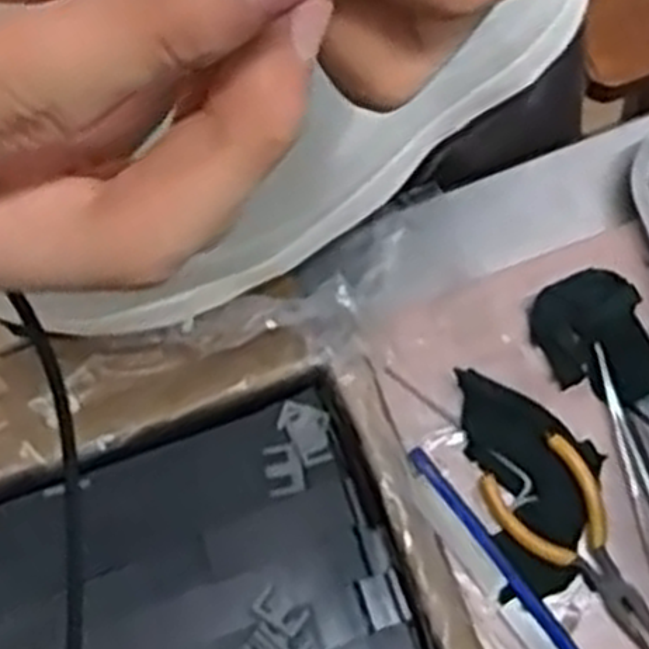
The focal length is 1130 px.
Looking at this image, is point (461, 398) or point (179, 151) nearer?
point (179, 151)

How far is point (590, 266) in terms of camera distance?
24.54 inches

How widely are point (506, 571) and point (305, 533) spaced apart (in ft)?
0.354

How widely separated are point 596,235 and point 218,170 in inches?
18.31

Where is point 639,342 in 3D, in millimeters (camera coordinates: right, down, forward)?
(171, 10, 601)

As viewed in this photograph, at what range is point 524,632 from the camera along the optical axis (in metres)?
0.566

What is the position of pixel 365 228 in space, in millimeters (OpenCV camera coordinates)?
(24, -54, 638)

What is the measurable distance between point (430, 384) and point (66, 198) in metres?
0.428

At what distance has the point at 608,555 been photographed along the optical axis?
57.8cm

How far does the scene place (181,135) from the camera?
0.193 metres

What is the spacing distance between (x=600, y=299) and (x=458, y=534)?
15.0 centimetres

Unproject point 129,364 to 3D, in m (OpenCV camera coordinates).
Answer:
(-0.099, 0.021, 0.589)

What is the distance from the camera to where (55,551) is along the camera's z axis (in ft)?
1.834

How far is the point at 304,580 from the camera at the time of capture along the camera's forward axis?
53.4 centimetres

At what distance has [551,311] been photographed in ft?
2.001

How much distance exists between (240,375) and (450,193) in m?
0.168

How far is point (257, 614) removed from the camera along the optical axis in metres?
0.527

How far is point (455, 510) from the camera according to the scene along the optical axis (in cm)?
58.5

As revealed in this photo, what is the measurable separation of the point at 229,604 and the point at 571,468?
0.616 feet
